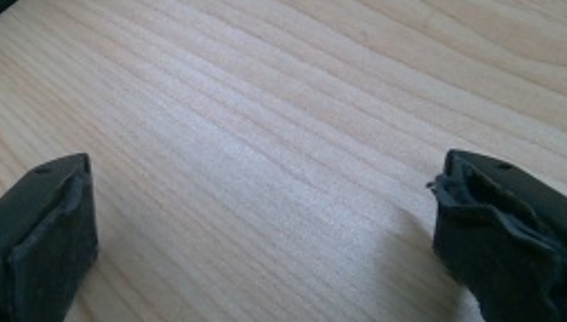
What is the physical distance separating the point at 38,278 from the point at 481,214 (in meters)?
0.07

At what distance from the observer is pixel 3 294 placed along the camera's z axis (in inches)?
2.16

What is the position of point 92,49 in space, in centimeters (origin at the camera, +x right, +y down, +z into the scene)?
(-5.2, -3.0, 12.5)

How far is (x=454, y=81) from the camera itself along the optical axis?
0.13 metres

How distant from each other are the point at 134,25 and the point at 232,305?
0.266 ft

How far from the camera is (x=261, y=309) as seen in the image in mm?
99

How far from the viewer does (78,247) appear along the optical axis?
0.08 m

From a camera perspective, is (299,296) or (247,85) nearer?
(299,296)

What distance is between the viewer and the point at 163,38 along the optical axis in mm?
129

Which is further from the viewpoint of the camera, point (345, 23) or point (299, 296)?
point (345, 23)

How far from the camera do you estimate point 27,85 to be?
0.385 ft

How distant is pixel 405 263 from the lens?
0.352 feet

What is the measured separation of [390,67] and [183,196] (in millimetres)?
65

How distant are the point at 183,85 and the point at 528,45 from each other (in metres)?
0.10

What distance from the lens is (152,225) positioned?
4.11 inches

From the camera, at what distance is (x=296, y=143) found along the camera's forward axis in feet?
0.39

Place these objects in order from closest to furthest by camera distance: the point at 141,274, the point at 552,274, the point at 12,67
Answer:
1. the point at 552,274
2. the point at 141,274
3. the point at 12,67

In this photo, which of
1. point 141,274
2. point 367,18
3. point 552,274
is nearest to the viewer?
point 552,274

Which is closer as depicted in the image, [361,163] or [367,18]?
[361,163]

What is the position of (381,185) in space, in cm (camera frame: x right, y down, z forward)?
(2.2, 0.6, 11.5)

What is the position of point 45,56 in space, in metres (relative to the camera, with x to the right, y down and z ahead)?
(-0.064, -0.028, 0.123)
